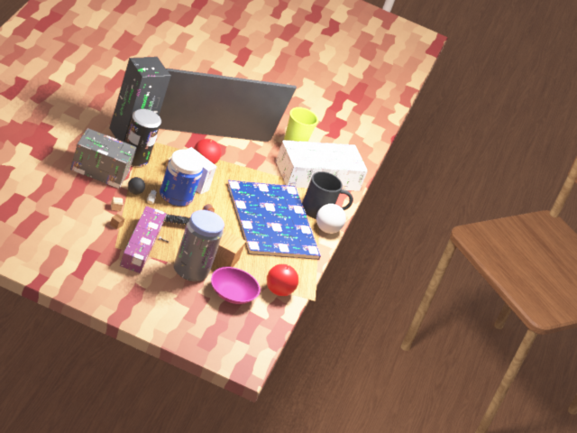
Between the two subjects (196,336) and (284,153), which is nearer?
(196,336)

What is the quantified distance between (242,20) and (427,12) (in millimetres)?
2375

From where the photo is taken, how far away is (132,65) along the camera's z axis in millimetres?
3752

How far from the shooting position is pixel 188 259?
3.500m

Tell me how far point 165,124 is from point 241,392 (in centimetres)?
84.1

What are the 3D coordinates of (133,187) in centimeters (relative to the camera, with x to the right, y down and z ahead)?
(-34.3, -6.5, 369.0)

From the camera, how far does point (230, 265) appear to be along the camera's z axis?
358.8 centimetres

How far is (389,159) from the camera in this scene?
5.782 m

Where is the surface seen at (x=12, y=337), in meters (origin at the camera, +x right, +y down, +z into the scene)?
(-0.755, 0.331, 4.545)

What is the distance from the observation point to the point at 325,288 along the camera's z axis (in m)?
5.117

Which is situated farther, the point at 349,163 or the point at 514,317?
the point at 514,317

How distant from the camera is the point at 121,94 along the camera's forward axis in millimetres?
3814

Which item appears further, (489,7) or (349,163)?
(489,7)

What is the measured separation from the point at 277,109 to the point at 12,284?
2.835 feet

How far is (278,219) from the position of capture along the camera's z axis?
12.400 ft

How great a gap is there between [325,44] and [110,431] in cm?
117.8

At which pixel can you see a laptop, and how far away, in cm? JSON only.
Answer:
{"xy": [224, 105], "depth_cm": 390.2}

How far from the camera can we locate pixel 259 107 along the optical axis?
392.3 centimetres
